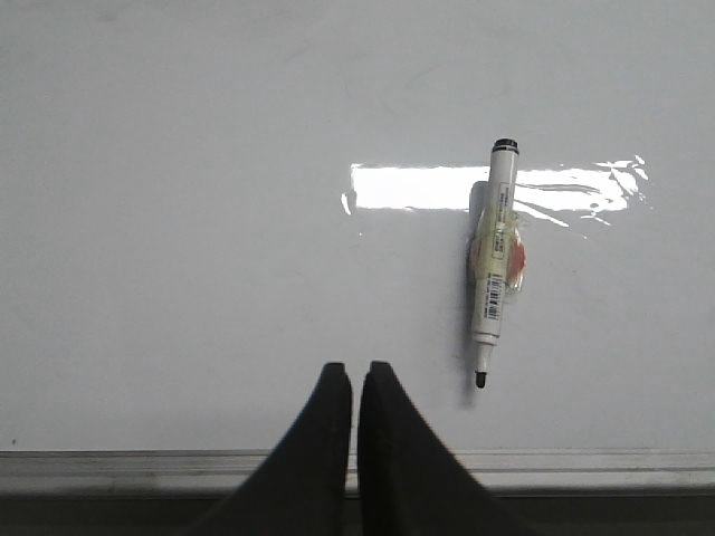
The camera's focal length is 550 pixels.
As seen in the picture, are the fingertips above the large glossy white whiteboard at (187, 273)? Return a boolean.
false
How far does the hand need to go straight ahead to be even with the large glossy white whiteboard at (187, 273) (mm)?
180 millimetres
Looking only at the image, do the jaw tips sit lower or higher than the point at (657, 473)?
higher
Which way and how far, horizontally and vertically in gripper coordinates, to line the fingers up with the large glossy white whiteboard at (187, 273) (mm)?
90 millimetres to the left, then 48 millimetres down
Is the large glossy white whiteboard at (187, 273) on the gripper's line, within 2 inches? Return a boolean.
false
